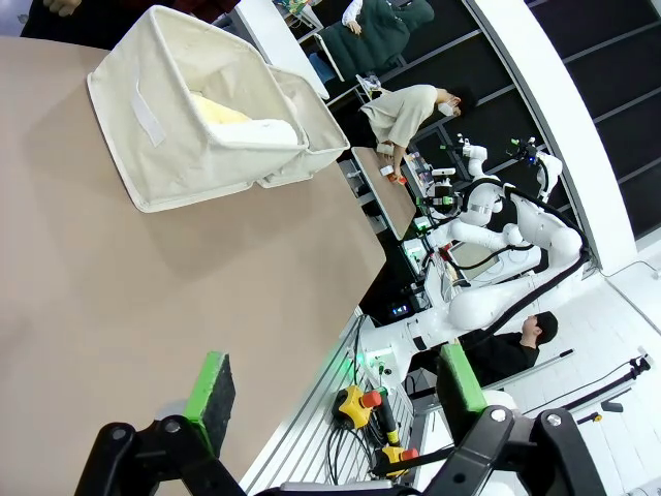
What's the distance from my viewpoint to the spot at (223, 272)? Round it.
The distance from the camera to the spot at (223, 272) is 19 in.
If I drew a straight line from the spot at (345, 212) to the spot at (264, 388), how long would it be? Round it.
Measured in 3D, the distance from the spot at (345, 212) to the spot at (264, 388) is 26 in.
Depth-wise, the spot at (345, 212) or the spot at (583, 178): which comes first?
Looking at the spot at (345, 212) and the spot at (583, 178), what sits nearer the lens is the spot at (345, 212).
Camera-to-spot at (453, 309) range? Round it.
The spot at (453, 309) is at a depth of 39 in.
